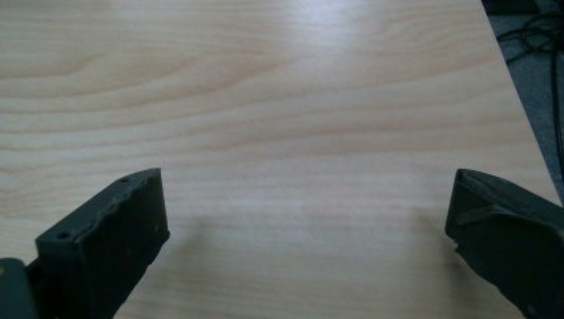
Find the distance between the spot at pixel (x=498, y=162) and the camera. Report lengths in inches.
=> 4.4 inches
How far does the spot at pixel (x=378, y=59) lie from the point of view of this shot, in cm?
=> 13.9 centimetres
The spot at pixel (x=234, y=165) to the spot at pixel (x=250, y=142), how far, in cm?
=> 1.2 centimetres
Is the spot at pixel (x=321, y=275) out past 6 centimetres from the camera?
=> Yes
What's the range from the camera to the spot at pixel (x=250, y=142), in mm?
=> 121 millimetres
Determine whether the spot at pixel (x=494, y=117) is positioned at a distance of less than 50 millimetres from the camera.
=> No
